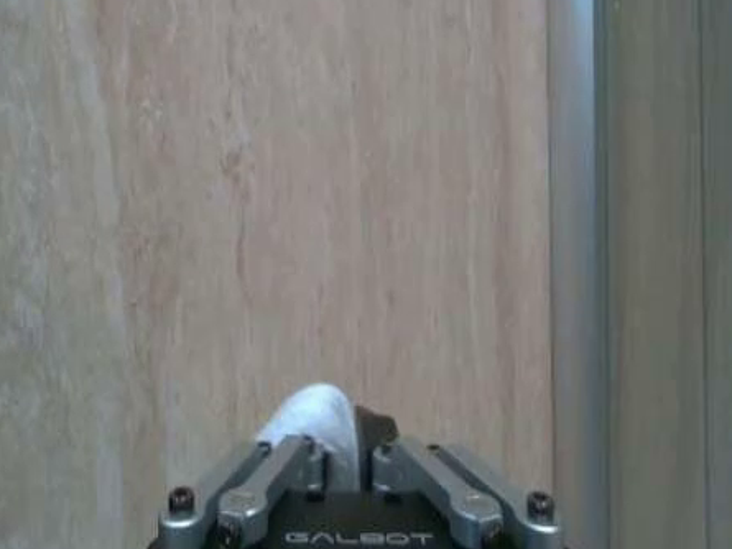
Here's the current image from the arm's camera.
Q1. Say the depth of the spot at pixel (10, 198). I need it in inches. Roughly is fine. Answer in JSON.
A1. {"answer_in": 8}

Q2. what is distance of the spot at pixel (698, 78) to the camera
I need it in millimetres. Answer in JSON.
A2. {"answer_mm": 465}

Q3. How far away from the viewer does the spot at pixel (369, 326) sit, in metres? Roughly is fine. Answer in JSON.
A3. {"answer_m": 0.35}

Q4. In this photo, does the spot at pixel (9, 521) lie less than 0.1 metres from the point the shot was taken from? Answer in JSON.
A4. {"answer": false}

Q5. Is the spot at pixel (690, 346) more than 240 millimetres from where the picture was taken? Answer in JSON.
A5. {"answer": true}

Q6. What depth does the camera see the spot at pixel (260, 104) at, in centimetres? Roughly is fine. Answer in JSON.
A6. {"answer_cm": 28}

